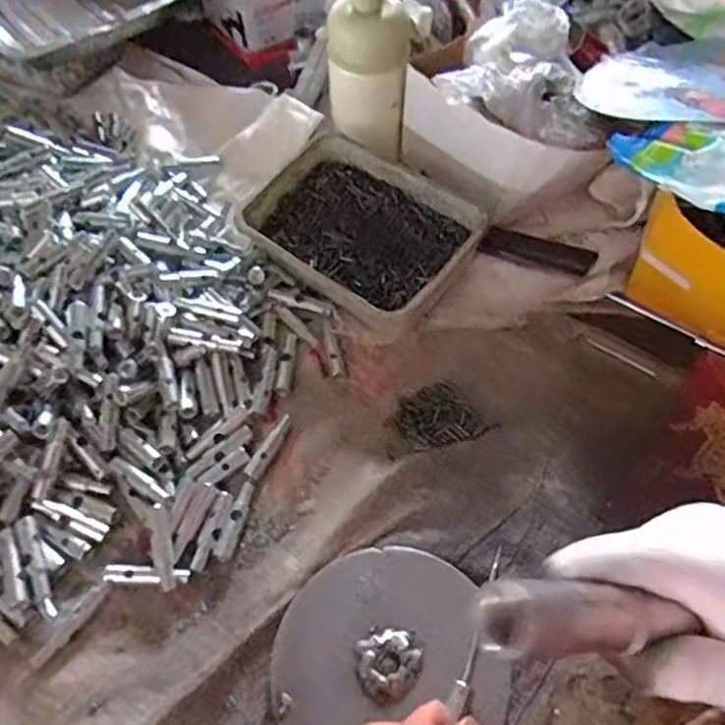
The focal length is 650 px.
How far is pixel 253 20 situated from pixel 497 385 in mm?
474

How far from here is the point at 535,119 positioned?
1.617 ft

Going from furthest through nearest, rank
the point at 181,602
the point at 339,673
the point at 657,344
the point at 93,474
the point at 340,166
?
the point at 340,166 > the point at 657,344 > the point at 93,474 > the point at 181,602 > the point at 339,673

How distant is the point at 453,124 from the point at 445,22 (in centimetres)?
11.7

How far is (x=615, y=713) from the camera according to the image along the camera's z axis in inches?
13.36

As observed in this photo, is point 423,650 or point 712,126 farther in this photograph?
point 712,126

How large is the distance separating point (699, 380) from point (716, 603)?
0.236 meters

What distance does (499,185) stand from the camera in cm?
52.4

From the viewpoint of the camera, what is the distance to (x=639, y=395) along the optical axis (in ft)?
1.504

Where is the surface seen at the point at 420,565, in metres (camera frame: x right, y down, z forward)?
(0.035, 0.120, 0.387)

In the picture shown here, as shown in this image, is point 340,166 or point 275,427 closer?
point 275,427

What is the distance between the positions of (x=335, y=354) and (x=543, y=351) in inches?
6.08

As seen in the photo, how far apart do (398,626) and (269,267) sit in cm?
29.3

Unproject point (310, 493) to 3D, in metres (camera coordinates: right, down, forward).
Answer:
(-0.034, 0.086, 0.428)

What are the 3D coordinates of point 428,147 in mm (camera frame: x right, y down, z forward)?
(57, -185, 563)

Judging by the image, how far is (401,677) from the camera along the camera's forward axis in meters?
0.351

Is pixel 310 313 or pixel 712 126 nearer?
pixel 712 126

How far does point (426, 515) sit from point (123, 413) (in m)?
0.215

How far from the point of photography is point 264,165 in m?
0.584

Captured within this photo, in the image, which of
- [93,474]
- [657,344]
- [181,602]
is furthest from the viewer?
[657,344]

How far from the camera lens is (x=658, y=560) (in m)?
0.260

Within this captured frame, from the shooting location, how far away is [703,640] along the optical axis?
10.48 inches

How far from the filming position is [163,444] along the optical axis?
1.434 feet
